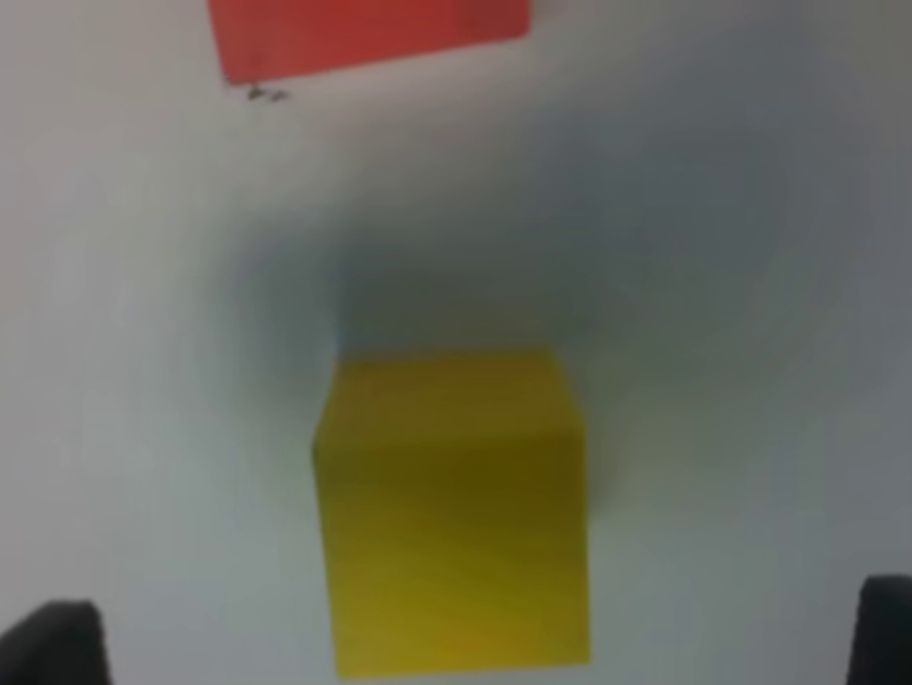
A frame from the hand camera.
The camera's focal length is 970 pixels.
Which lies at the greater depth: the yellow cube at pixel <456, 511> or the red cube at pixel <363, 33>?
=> the yellow cube
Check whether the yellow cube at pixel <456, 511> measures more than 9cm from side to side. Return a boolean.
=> false
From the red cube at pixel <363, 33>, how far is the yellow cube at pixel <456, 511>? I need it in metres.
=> 0.07m
